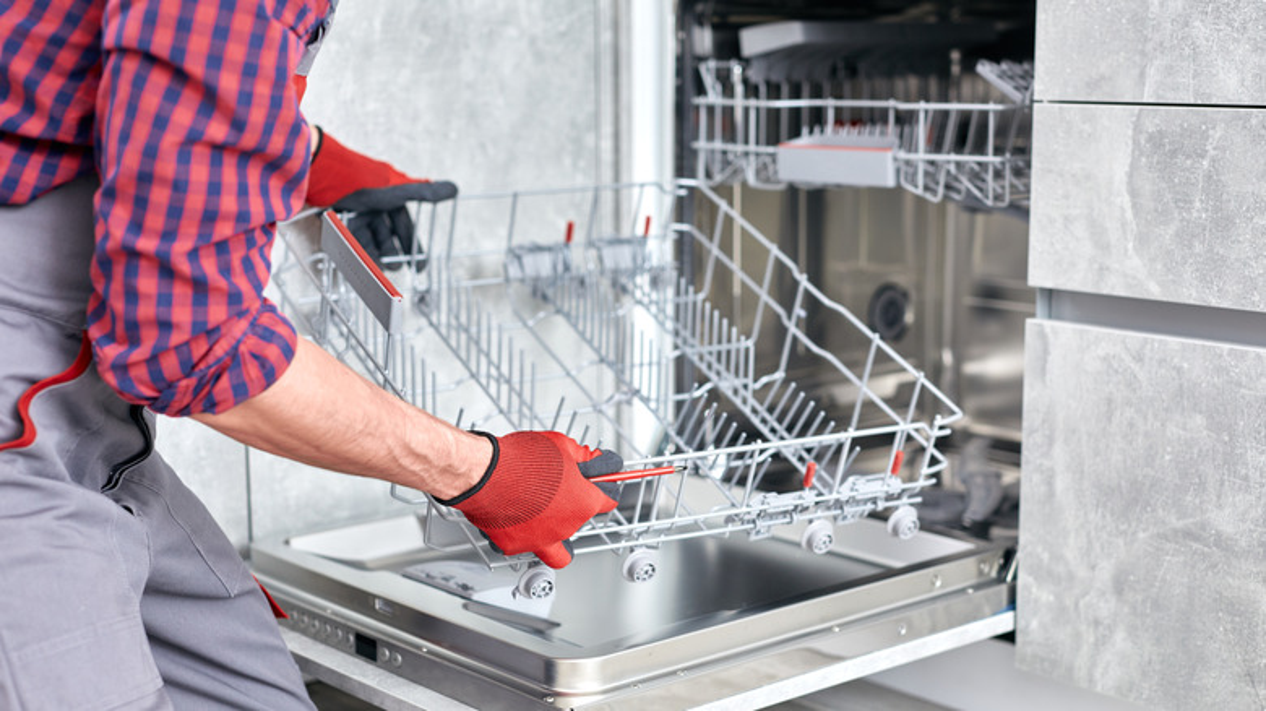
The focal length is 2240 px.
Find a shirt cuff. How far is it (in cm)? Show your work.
Location: (236, 369)
Endpoints: (166, 414), (292, 327)
Size in pixels = √((292 - 166)² + (414 - 327)²) = 153 px
Real size ≈ 10.3 cm
Depth = focal length × real size / size in pixels = 2240 × 10.3 / 153 = 150.8 cm
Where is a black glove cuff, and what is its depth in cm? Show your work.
Location: (481, 481)
Endpoints: (455, 505), (495, 437)
Size in pixels = √((495 - 455)² + (505 - 437)²) = 79 px
Real size ≈ 5.9 cm
Depth = focal length × real size / size in pixels = 2240 × 5.9 / 79 = 167.3 cm
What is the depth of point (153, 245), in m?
1.454
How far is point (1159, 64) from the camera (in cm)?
177.9
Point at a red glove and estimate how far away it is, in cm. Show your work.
Location: (538, 494)
Endpoints: (471, 521), (619, 458)
Size in pixels = √((619 - 471)² + (521 - 458)²) = 161 px
Real size ≈ 12.0 cm
Depth = focal length × real size / size in pixels = 2240 × 12.0 / 161 = 167.0 cm
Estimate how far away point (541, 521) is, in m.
1.668
